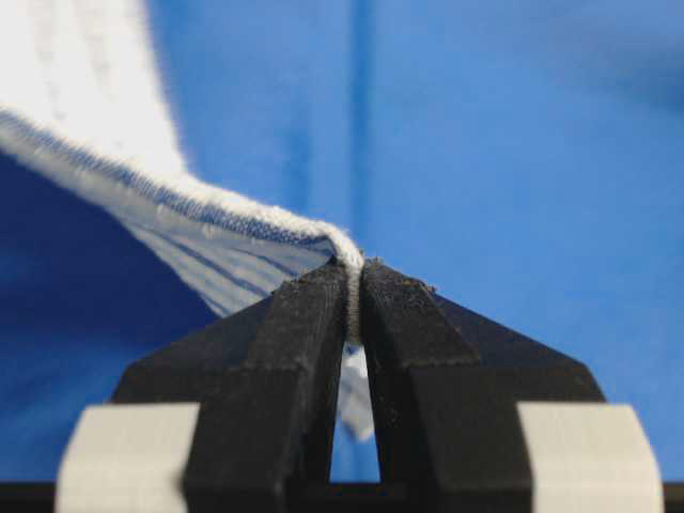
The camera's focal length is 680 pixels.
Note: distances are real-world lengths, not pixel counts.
**Question:** What's the length of the vector from the point at (457, 323) to the point at (445, 306)?
**Answer:** ~11 millimetres

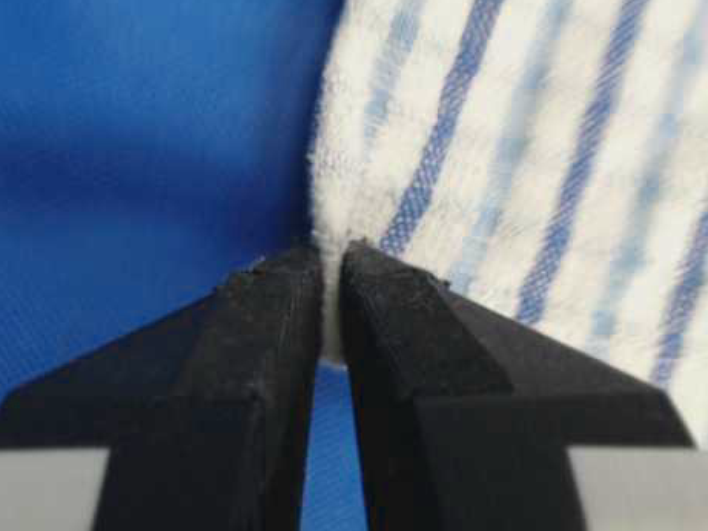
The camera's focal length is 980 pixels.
**Question:** What's the length of the vector from the point at (581, 330) to the point at (358, 19)?
**Answer:** ~72 millimetres

